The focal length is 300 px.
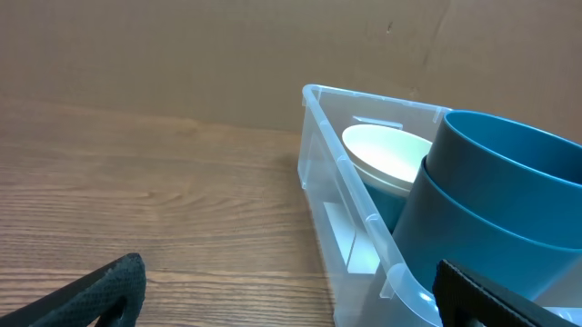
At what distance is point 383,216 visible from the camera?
0.357 metres

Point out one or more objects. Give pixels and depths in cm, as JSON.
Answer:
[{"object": "dark blue cup", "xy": [491, 204], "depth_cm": 14.1}, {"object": "white bowl", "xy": [386, 154], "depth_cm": 39.1}, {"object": "brown cardboard wall", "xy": [183, 54], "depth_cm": 52.3}, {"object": "container", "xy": [336, 185], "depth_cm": 29.1}]

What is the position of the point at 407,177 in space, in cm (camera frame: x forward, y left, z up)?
(33.4, -13.0, -1.5)

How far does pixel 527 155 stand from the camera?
0.182m

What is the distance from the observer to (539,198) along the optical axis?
0.128 meters

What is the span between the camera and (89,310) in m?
0.070

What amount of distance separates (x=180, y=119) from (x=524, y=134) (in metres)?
0.539

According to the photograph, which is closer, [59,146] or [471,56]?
[59,146]

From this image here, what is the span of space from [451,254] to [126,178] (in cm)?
38.3

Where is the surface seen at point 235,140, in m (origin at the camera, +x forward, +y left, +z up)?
(0.543, 0.104, 0.044)

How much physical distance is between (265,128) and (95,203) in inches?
13.63

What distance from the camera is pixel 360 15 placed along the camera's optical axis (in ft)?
1.741

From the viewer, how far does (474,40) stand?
22.94 inches

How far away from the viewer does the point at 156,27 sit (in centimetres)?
49.6

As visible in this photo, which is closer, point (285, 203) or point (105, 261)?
point (105, 261)

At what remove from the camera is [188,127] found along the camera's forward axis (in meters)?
0.554

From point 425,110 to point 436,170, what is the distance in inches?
14.45

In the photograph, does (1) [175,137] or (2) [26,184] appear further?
(1) [175,137]
